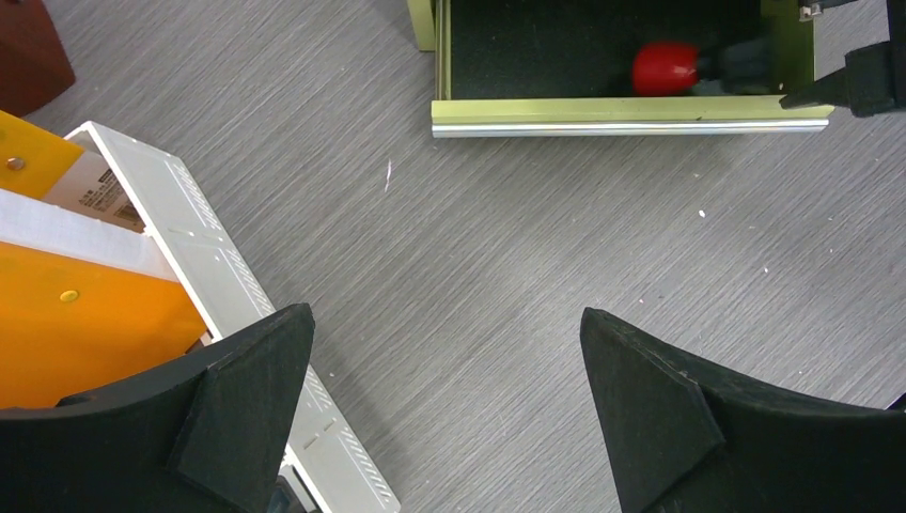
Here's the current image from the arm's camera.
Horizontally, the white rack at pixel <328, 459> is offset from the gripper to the left.
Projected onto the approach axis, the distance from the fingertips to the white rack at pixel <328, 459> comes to 0.9 centimeters.
